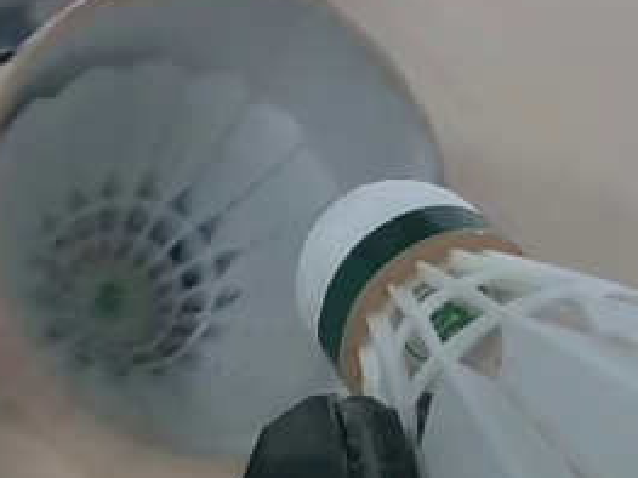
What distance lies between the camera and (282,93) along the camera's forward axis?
157 mm

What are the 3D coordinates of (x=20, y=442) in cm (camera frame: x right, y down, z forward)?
(-7.6, 5.2, 23.8)

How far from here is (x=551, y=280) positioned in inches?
3.63

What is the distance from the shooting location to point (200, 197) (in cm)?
17.2

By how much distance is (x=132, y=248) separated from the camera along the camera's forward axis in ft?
0.569

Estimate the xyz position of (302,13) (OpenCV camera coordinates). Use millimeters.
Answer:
(-3, -32, 142)

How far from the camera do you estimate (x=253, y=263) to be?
175 mm

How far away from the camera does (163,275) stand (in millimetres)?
177

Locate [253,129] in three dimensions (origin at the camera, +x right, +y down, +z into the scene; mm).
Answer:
(-11, -18, 164)

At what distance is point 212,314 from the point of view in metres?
0.179

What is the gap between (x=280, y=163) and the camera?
16.6 centimetres

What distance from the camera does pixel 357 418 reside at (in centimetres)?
7.7
